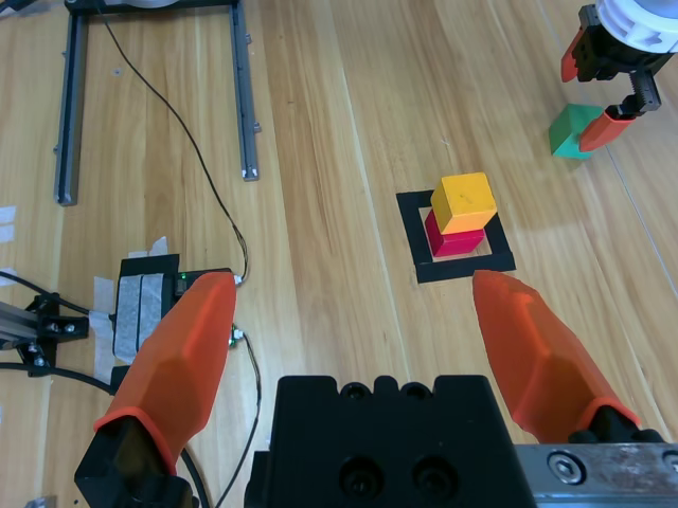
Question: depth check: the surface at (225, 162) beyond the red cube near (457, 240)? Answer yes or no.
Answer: Yes

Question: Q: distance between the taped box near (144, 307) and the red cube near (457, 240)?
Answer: 290 mm

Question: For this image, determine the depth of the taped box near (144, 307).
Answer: Somewhere near 370 mm.

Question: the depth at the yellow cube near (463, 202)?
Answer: It's about 351 mm away.

